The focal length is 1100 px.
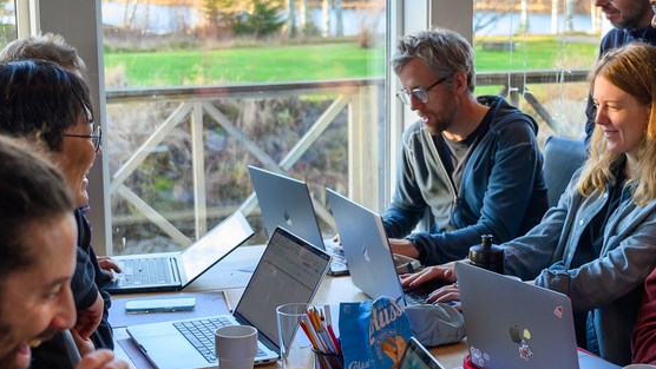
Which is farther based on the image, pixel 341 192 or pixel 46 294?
pixel 341 192

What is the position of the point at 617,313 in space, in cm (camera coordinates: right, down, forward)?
(66, 29, 245)

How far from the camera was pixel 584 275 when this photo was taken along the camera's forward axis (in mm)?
2378

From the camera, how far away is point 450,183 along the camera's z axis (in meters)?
3.31

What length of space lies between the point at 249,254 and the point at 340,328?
4.62 feet

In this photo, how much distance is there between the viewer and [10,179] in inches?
44.4

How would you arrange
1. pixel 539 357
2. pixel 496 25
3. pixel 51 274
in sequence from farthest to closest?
pixel 496 25
pixel 539 357
pixel 51 274

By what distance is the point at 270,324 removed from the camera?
226 centimetres

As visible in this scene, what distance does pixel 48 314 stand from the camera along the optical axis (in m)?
1.15

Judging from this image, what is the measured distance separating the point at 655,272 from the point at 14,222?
4.98 ft

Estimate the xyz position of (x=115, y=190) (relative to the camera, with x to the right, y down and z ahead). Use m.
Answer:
(-0.68, 0.02, 3.62)

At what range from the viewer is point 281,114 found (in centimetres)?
378

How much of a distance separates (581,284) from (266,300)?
2.26 feet

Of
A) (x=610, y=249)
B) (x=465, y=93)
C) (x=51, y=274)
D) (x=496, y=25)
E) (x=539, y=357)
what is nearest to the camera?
(x=51, y=274)

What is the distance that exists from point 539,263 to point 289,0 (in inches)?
52.6

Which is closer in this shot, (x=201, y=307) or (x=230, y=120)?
(x=201, y=307)

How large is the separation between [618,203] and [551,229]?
347mm

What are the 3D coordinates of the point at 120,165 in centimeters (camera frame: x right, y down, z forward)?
(-66, -6, 362)

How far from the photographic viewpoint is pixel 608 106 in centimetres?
251

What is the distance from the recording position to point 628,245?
2369 millimetres

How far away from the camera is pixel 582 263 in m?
2.66

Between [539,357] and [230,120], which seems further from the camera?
[230,120]

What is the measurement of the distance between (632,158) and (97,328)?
126 centimetres
